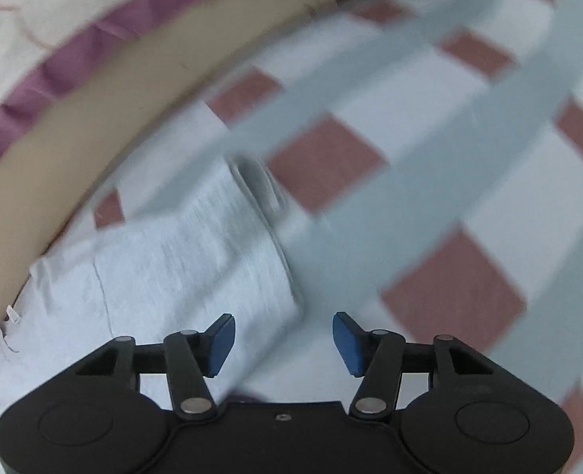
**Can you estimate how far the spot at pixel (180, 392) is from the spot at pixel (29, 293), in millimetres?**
That's roughly 391 millimetres.

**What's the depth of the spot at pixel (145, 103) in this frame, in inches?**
That's 11.1 inches.

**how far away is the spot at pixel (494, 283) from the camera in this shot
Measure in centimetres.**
Approximately 13.2 centimetres.

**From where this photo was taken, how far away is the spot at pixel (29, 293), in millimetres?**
The camera is 281 millimetres from the spot at pixel (29, 293).

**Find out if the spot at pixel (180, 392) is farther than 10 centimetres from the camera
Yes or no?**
No

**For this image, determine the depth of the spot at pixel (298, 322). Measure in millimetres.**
163 millimetres.

